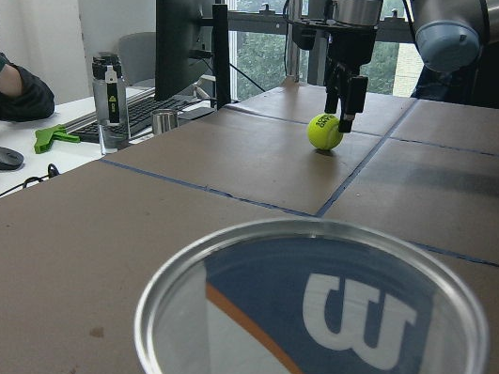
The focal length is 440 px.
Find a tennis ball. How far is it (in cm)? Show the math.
Location: (323, 134)
Edge pixels: (319, 114), (328, 149)
Apparent size = sqrt((328 - 319)**2 + (149 - 114)**2) = 36 px
Real size ~ 6.5 cm
Distance = focal length * real size / apparent size = 440 * 6.5 / 36 = 79.4 cm
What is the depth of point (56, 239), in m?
0.512
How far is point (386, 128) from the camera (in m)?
0.965
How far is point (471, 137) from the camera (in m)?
0.917
